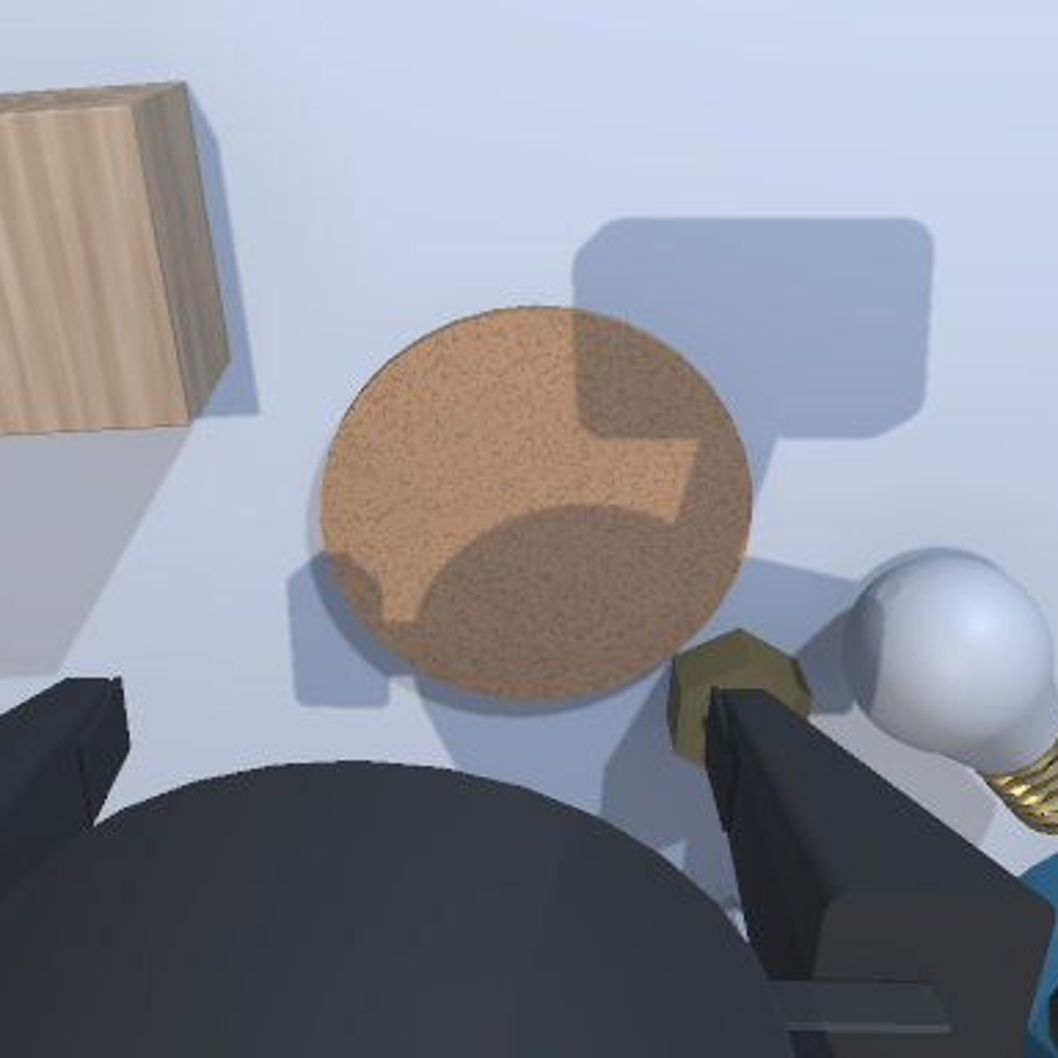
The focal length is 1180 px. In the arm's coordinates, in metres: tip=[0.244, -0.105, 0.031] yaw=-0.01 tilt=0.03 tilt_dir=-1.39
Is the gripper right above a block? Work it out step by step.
Block: pixel (73, 254)
Going straight down, the gripper lands at: (445, 417)
Error right in the picture ≈ -0.067 m
Error up in the picture ≈ 0.045 m
Picture right, in the arm's axes = (cos(yaw), sin(yaw)) = (cos(-0.01), sin(-0.01)) = (1.000, -0.010)
Picture up, in the arm's axes = (-sin(yaw), cos(yaw)) = (0.010, 1.000)
Move = error right * picture right + error up * picture up = -0.067 * (1.000, -0.010) + 0.045 * (0.010, 1.000) = (-0.067, 0.046) m
New position = tip + move = (0.244, -0.105) + (-0.067, 0.046) = (0.177, -0.059) m
Distance to move = sqrt((-0.067)^2 + 0.046^2) = 0.081 m
Lined up (within 0.02 m)? 0.081 >= 0.02, so no
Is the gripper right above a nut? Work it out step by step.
Nut: pixel (725, 668)
Going straight down, the gripper lands at: (445, 417)
Error right in the picture ≈ 0.069 m
Error up in the picture ≈ -0.061 m
Picture right, in the arm's axes = (cos(yaw), sin(yaw)) = (cos(-0.01), sin(-0.01)) = (1.000, -0.010)
Picture up, in the arm's axes = (-sin(yaw), cos(yaw)) = (0.010, 1.000)
Move = error right * picture right + error up * picture up = 0.069 * (1.000, -0.010) + (-0.061) * (0.010, 1.000) = (0.068, -0.062) m
New position = tip + move = (0.244, -0.105) + (0.068, -0.062) = (0.312, -0.167) m
Distance to move = sqrt(0.068^2 + (-0.062)^2) = 0.092 m
Lined up (within 0.02 m)? 0.092 >= 0.02, so no
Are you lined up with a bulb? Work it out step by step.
Bulb: pixel (973, 687)
Going straight down, the gripper lands at: (445, 417)
Error right in the picture ≈ 0.114 m
Error up in the picture ≈ -0.045 m
Picture right, in the arm's axes = (cos(yaw), sin(yaw)) = (cos(-0.01), sin(-0.01)) = (1.000, -0.010)
Picture up, in the arm's axes = (-sin(yaw), cos(yaw)) = (0.010, 1.000)
Move = error right * picture right + error up * picture up = 0.114 * (1.000, -0.010) + (-0.045) * (0.010, 1.000) = (0.114, -0.046) m
New position = tip + move = (0.244, -0.105) + (0.114, -0.046) = (0.358, -0.151) m
Distance to move = sqrt(0.114^2 + (-0.046)^2) = 0.123 m
Lined up (within 0.02 m)? 0.123 >= 0.02, so no
